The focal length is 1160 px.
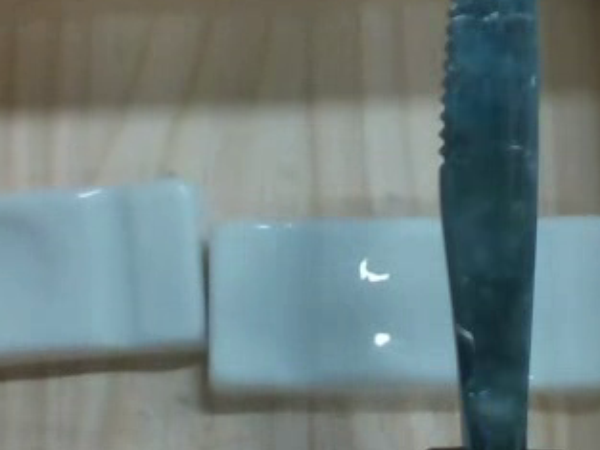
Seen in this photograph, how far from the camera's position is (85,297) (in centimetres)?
30.5

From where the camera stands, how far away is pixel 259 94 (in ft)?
1.111

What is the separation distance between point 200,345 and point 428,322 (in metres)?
0.060

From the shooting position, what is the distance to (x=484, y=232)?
0.581ft

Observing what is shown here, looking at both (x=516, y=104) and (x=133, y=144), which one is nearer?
(x=516, y=104)

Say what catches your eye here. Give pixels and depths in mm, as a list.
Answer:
- serrated blade (495, 138): 177 mm

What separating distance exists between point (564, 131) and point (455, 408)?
8.6 cm

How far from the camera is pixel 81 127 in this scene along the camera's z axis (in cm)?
33.8

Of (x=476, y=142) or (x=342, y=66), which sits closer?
(x=476, y=142)

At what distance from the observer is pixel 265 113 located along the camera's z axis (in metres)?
0.337

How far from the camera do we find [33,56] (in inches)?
13.59

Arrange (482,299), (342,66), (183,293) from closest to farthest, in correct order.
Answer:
(482,299)
(183,293)
(342,66)

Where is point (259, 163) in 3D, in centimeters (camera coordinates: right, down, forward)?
(-1.1, -1.7, 33.3)

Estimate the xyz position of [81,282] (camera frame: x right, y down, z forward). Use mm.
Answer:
(-58, 15, 305)

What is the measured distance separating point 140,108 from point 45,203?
0.153 ft

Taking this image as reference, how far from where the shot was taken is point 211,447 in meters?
0.310

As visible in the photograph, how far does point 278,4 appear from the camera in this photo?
343mm

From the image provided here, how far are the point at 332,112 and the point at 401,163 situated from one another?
2.5 cm
